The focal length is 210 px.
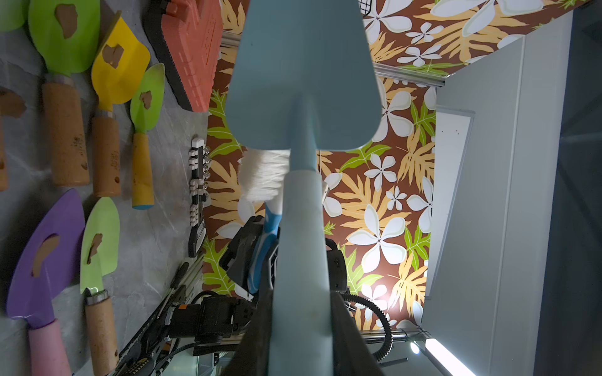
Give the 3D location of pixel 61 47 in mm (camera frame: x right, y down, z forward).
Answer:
(-210, -114, 186)

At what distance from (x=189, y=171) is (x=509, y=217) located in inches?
85.82

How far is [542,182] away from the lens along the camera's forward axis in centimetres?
146.6

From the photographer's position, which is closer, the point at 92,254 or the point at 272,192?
the point at 272,192

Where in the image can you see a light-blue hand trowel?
(302, 81)

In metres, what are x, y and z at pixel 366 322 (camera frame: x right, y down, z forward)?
(0.277, 0.528, 0.871)

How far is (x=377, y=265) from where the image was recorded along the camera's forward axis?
2.880ft

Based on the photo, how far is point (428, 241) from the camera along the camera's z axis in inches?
36.13

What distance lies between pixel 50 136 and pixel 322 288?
0.803ft

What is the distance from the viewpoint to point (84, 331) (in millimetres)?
243

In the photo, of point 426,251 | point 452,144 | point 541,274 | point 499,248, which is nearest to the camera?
point 426,251

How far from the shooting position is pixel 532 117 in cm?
152.4

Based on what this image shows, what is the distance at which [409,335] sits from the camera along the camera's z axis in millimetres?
877

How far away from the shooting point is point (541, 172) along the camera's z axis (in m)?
1.475

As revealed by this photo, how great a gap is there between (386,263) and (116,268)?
0.880 m

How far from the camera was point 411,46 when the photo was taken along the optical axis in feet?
2.412

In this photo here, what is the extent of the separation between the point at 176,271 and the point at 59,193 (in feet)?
1.275

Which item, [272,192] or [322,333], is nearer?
[322,333]
